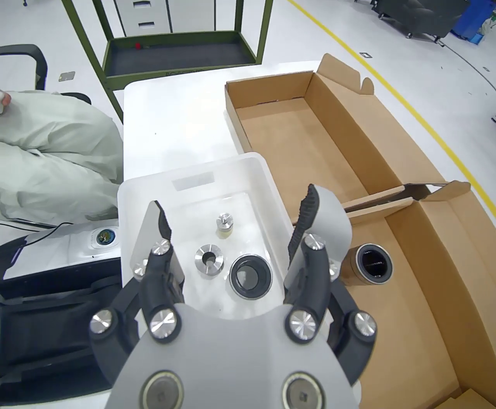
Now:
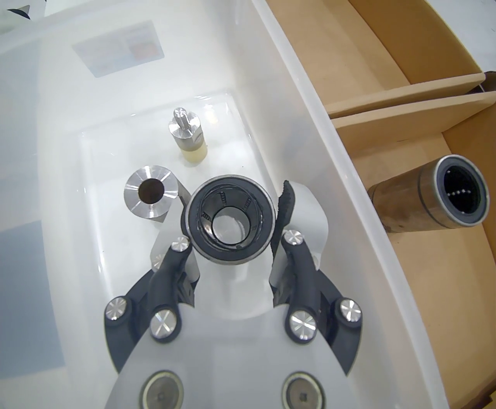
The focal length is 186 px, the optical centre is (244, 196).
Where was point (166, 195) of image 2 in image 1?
[216, 261]
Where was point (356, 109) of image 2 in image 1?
hidden
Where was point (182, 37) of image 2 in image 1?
[226, 174]
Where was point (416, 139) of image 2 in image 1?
[365, 223]
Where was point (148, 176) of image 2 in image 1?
[207, 250]
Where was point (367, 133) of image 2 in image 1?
hidden
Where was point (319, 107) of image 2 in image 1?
[291, 229]
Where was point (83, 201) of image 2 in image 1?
hidden
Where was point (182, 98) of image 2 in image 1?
[218, 196]
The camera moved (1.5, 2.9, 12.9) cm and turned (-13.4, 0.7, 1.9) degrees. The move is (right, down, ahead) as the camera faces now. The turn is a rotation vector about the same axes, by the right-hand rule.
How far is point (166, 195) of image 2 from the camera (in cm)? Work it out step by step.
In image 1: (216, 261)
Lens distortion: small
Corrected for the turn = (216, 261) rotated by (13.4, -0.7, -1.9) degrees = (217, 216)
Parallax in x = 217 - 166 = 51 px
Pixels from centre = 217 - 244 = -27 px
Depth = (focal length × move right - pixels from centre × move ahead) / parallax = (186 × 1.5 - (-27) × 12.9) / 51 = (279 - (-348.3)) / 51 = 627.3 / 51 = 12.3 cm
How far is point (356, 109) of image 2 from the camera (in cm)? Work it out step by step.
In image 1: hidden, so can't triangulate
Depth by eye ≈ 13.3 cm
